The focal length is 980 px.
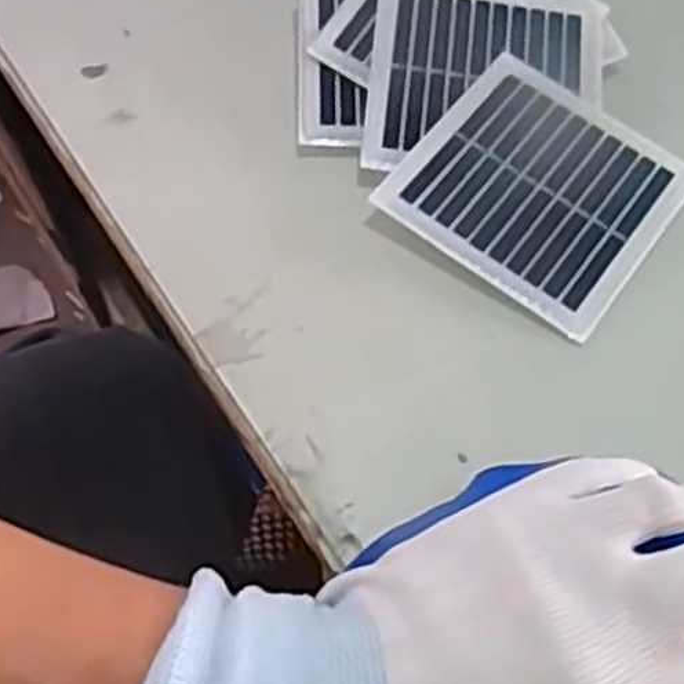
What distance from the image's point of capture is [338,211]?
38.4 centimetres

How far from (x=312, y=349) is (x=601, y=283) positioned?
109 millimetres

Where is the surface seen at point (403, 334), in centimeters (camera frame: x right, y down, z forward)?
(2.2, -0.3, 35.5)

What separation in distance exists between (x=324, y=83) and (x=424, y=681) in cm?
24.9

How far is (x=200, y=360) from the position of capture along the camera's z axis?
347mm

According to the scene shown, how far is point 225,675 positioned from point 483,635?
0.064 m

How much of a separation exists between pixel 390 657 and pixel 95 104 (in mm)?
268

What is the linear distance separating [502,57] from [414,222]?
9.2cm

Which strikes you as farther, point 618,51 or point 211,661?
point 618,51

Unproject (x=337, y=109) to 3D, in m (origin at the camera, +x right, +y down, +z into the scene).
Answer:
(-0.002, -0.095, 0.400)

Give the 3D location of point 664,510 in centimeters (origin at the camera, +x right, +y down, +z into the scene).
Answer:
(8.5, 4.4, 25.6)

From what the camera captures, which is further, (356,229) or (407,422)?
(356,229)

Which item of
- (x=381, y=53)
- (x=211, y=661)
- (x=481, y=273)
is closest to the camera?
(x=211, y=661)

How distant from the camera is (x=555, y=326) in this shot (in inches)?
13.83

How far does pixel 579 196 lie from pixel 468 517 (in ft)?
0.510

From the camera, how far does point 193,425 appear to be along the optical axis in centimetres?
43.1

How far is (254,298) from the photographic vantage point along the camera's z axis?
361 millimetres

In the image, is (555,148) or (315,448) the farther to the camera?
(555,148)

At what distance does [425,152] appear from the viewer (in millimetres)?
379

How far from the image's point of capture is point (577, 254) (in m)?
0.362

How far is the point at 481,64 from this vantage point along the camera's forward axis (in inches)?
15.83

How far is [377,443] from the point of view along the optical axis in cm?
33.0

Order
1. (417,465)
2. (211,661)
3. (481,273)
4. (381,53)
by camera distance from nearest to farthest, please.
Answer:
(211,661) < (417,465) < (481,273) < (381,53)
